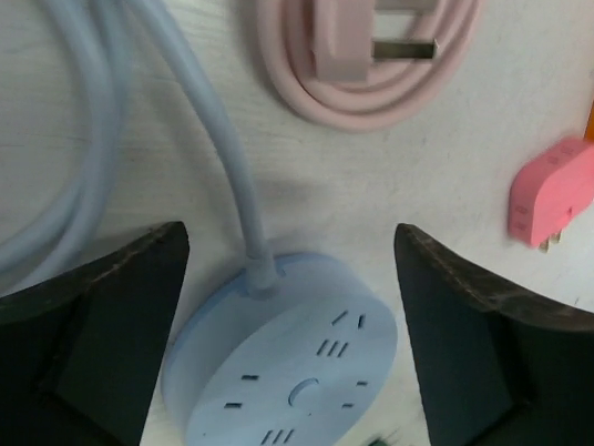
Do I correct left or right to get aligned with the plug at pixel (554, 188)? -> right
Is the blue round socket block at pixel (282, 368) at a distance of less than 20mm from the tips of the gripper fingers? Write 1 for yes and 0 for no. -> 0
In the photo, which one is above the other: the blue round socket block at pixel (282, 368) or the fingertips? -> the fingertips
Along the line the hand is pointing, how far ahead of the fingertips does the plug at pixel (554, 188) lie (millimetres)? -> 76
